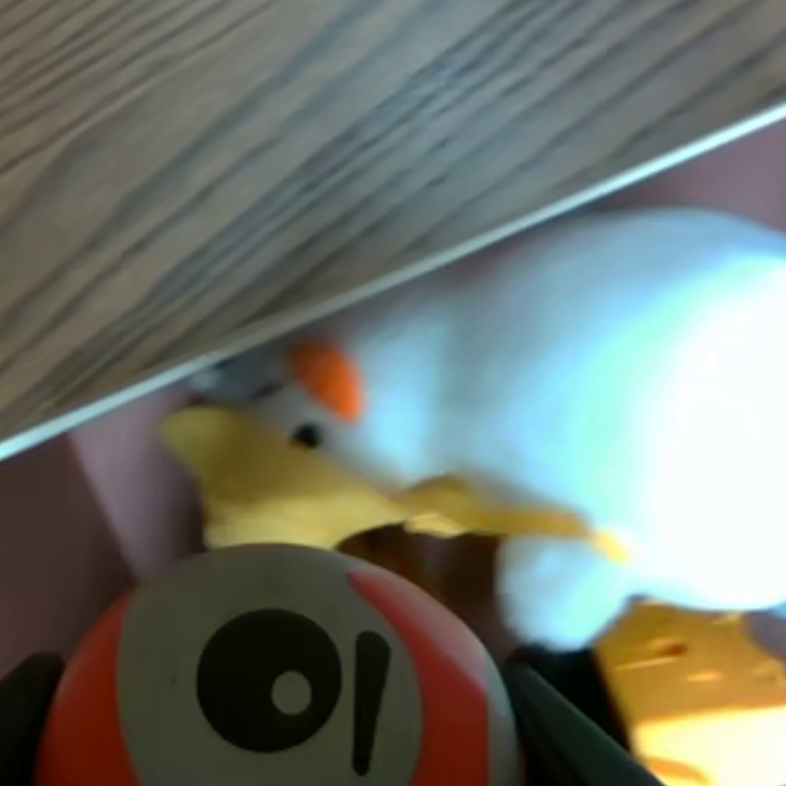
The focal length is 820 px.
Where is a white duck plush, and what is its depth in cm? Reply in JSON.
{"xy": [633, 372], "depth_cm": 13.2}
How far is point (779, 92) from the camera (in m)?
0.180
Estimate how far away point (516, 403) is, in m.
0.139
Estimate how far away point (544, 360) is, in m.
0.138
